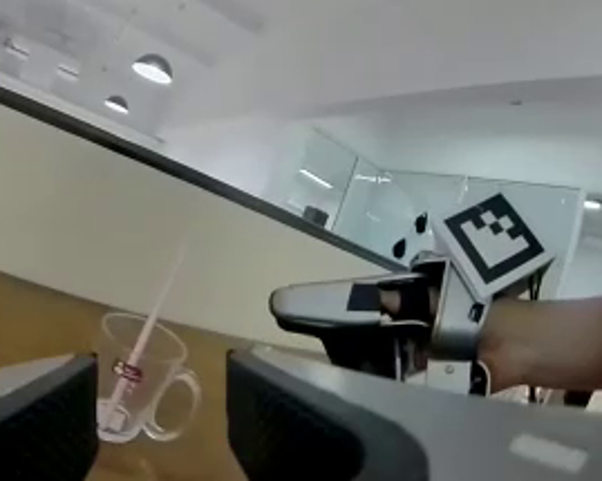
At which pixel can you see the cup, and how far away, in inches? Format: JSON
Answer:
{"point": [142, 383], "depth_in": 9.8}
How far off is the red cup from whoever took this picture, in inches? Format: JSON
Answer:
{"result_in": null}
